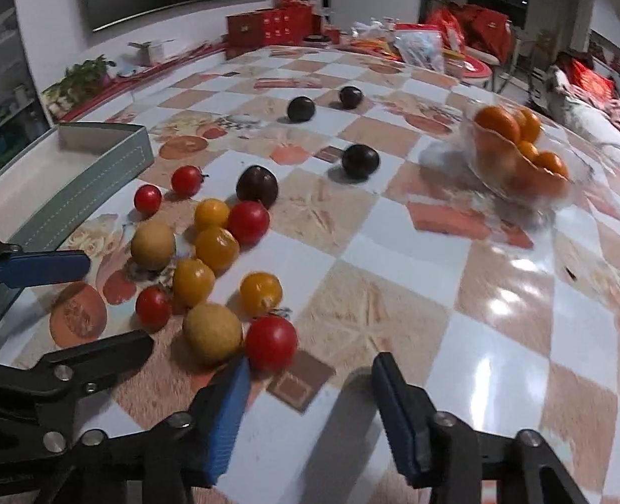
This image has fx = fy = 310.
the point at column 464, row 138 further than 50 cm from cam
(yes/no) no
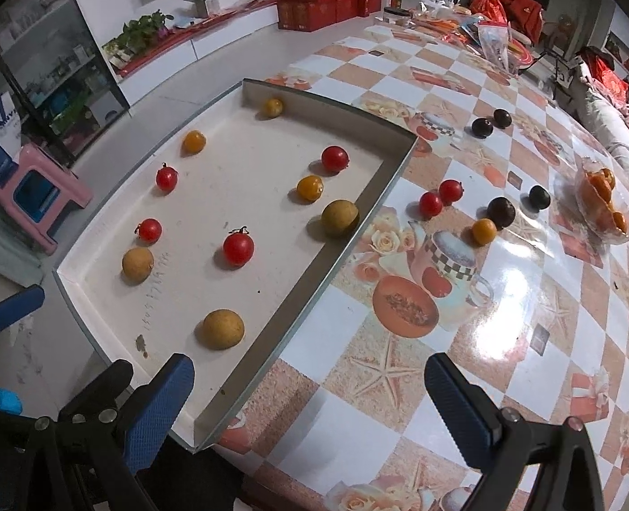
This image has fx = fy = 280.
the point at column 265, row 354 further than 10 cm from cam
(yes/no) yes
